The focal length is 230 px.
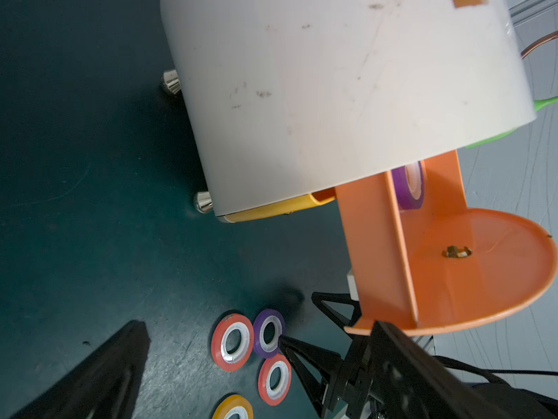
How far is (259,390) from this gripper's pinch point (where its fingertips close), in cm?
24.5

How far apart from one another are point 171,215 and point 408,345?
217 millimetres

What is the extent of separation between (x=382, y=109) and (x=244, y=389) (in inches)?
11.83

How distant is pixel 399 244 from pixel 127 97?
0.254 m

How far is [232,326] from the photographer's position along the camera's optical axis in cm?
26.5

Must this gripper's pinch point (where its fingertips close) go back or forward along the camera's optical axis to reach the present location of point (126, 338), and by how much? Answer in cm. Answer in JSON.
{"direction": "back", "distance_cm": 1.7}

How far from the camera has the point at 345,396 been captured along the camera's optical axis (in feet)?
0.795

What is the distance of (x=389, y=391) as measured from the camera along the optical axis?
0.304 ft

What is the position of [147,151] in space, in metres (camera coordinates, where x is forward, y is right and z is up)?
(0.221, -0.131, 0.054)

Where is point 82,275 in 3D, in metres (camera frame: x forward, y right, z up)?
(0.176, -0.158, -0.050)

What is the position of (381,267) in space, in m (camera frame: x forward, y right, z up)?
(0.122, 0.050, -0.027)

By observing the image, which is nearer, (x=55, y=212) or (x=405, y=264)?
(x=405, y=264)

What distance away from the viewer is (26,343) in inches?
5.94

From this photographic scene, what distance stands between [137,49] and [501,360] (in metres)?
0.972

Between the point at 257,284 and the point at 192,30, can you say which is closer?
the point at 192,30

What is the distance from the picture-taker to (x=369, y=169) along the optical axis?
0.109m

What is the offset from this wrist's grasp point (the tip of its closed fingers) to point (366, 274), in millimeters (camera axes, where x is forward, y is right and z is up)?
(32, 53, 16)

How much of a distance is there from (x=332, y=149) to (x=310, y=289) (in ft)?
0.981

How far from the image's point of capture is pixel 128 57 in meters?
0.217

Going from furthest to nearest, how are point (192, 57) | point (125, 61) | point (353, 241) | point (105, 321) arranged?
1. point (125, 61)
2. point (105, 321)
3. point (192, 57)
4. point (353, 241)

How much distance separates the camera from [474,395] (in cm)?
6.6

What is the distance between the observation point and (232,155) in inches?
5.68

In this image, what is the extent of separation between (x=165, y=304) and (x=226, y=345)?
86mm

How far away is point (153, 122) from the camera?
0.751 ft

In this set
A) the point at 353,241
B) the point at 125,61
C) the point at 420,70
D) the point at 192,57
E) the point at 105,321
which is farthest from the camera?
the point at 125,61

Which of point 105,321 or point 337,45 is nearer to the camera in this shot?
point 337,45

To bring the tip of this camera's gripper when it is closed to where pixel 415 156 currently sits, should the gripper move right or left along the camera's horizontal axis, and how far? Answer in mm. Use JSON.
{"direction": "right", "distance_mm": 66}
